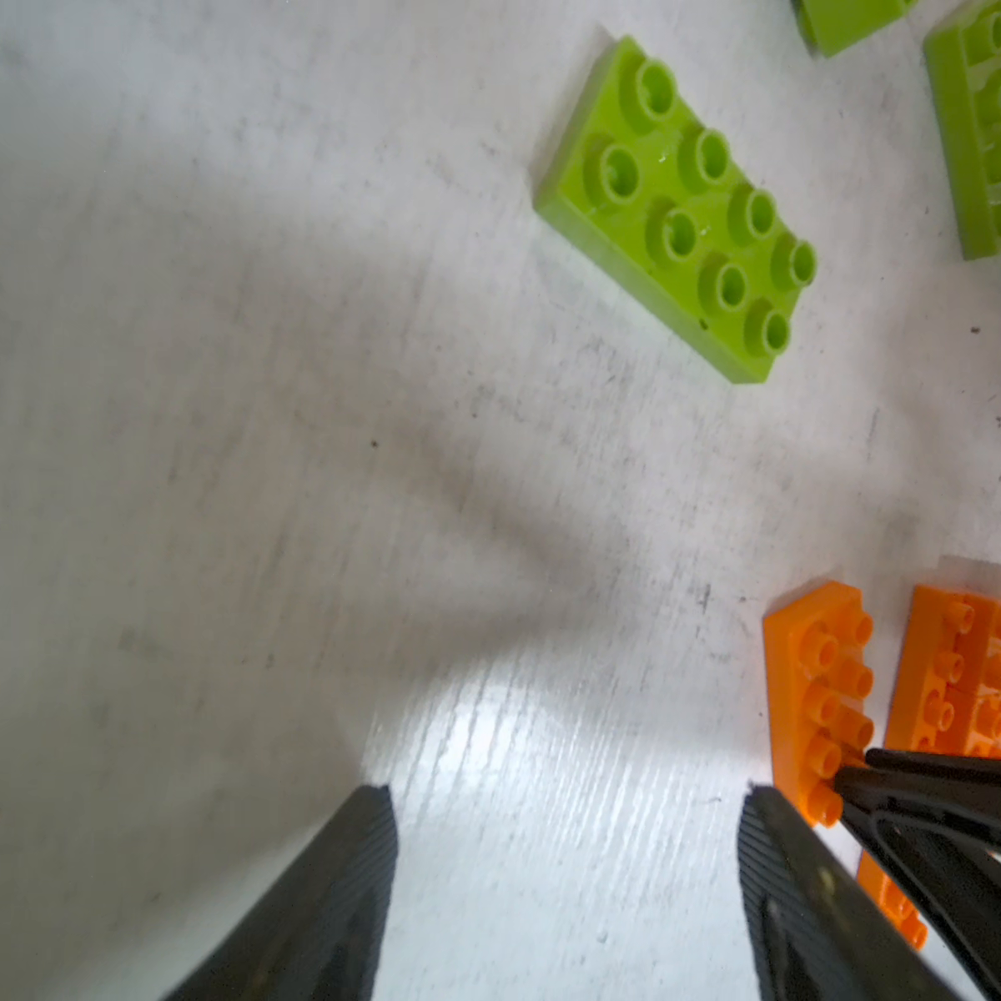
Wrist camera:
The length of the orange brick seen at (818, 679) is what in millimetres? Tell me briefly. Answer: 66 millimeters or so.
What is the depth value of the orange brick seen at (818, 679) in millimetres? Answer in a sentence. Answer: I'd estimate 157 millimeters.
